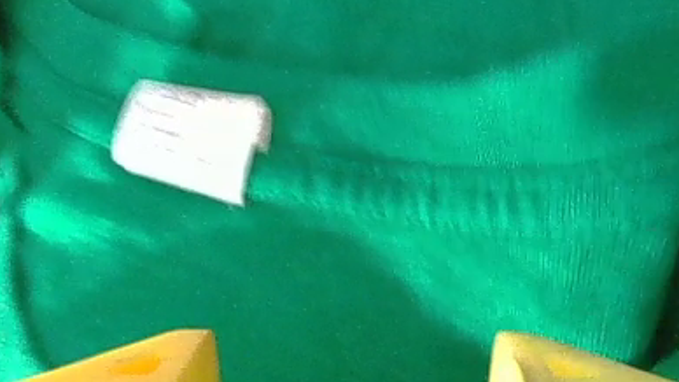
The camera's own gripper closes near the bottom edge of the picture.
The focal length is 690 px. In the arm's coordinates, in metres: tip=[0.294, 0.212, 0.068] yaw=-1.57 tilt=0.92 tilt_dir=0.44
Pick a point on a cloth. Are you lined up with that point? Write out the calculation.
Cloth: at (555, 141)
Where the gripper would land if lowered straight down: (445, 364)
Error right in the picture ≈ 0.024 m
Error up in the picture ≈ 0.035 m
Picture right, in the arm's axes = (cos(yaw), sin(yaw)) = (cos(-1.57), sin(-1.57)) = (0.001, -1.000)
Picture up, in the arm's axes = (-sin(yaw), cos(yaw)) = (1.000, 0.001)
Move = error right × picture right + error up × picture up = 0.024 × (0.001, -1.000) + 0.035 × (1.000, 0.001) = (0.035, -0.024) m
New position = tip + move = (0.294, 0.212) + (0.035, -0.024) = (0.329, 0.188) m
Distance to move = √(0.035² + (-0.024)²) = 0.042 m
Lined up (within 0.02 m)? 0.042 ≥ 0.02, so no
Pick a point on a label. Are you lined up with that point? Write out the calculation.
Label: at (186, 137)
Where the gripper would land if lowered straight down: (445, 364)
Error right in the picture ≈ -0.048 m
Error up in the picture ≈ 0.044 m
Picture right, in the arm's axes = (cos(yaw), sin(yaw)) = (cos(-1.57), sin(-1.57)) = (0.001, -1.000)
Picture up, in the arm's axes = (-sin(yaw), cos(yaw)) = (1.000, 0.001)
Move = error right × picture right + error up × picture up = -0.048 × (0.001, -1.000) + 0.044 × (1.000, 0.001) = (0.044, 0.048) m
New position = tip + move = (0.294, 0.212) + (0.044, 0.048) = (0.338, 0.260) m
Distance to move = √(0.044² + 0.048²) = 0.065 m
Lined up (within 0.02 m)? 0.065 ≥ 0.02, so no
